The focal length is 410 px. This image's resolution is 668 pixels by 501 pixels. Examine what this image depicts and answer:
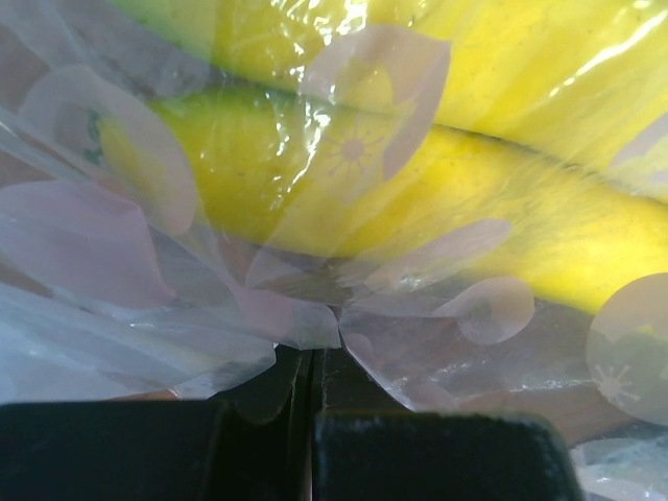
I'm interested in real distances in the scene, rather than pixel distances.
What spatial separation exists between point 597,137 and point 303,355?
0.086m

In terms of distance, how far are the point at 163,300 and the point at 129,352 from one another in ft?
0.090

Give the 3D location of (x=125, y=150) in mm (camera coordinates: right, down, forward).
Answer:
(-49, -23, 92)

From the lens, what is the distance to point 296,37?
79 mm

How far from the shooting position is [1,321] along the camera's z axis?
0.123 metres

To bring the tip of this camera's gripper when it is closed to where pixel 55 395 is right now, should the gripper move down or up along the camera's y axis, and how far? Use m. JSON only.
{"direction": "down", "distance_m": 0.026}

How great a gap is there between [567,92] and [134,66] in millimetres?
91

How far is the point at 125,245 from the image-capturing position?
4.21 inches

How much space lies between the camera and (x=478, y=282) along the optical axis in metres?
0.106

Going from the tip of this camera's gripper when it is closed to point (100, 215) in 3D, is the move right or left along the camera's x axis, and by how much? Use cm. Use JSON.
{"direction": "left", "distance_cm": 5.3}

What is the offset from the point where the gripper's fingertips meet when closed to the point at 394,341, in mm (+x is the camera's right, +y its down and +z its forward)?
(23, 0, -34)

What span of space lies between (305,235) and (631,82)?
0.259ft

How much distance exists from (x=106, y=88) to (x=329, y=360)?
7.9cm

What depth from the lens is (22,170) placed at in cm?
9.5

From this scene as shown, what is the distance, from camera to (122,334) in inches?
4.90

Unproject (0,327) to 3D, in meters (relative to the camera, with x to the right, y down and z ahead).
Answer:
(-0.105, 0.023, 0.124)

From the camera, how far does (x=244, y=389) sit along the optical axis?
0.081m

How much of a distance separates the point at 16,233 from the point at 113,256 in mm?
24

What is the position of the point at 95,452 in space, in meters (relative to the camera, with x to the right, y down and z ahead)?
(-0.019, 0.015, 0.030)

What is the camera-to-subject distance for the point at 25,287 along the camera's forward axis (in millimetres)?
113

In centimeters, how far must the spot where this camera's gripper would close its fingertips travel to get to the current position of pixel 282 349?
4.1

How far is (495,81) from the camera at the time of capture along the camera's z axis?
84 mm

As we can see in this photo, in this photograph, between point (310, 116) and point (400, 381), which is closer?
point (310, 116)

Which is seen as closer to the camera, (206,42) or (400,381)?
(206,42)
